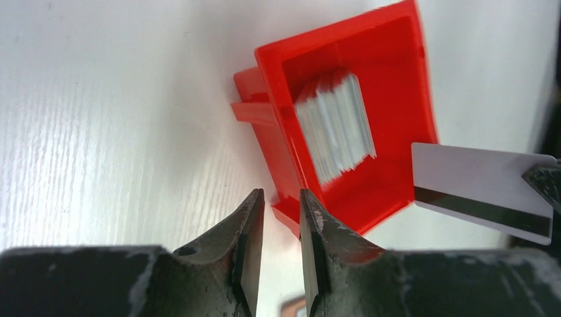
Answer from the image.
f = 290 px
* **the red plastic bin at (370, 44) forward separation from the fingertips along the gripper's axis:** 4.6 inches
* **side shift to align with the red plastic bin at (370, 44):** right 2.6 inches
